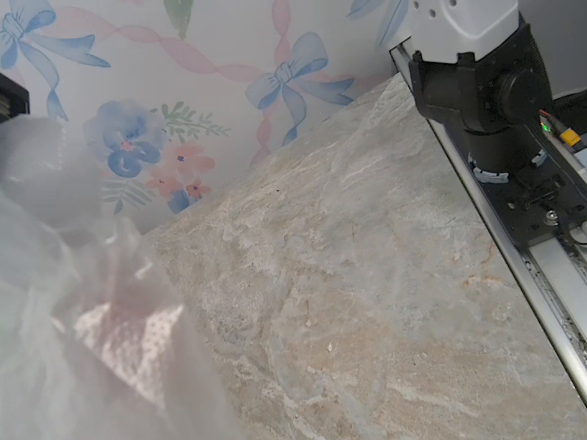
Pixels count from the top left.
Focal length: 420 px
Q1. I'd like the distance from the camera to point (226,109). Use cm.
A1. 72.9

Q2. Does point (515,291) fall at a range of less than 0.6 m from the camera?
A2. Yes.

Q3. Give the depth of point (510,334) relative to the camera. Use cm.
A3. 37.2

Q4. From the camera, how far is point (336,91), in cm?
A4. 73.6

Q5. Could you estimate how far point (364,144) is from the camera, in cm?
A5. 61.0

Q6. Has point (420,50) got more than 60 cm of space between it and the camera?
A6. No.

